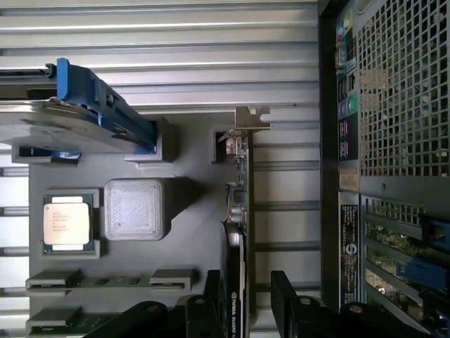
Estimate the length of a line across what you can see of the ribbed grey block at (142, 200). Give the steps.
True size ≈ 2.9 cm
Edges: (142, 178), (142, 241)
Apparent size = 241 − 178 = 63 px
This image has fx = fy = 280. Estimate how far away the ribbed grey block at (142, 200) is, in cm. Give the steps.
Depth = focal length × true size / apparent size = 280 × 2.9 / 63 = 12.9 cm
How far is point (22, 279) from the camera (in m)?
0.27
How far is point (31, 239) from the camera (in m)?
0.27
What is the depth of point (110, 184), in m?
0.13
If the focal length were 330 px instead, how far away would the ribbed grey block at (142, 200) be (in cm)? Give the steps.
Depth = focal length × true size / apparent size = 330 × 2.9 / 63 = 15.2 cm
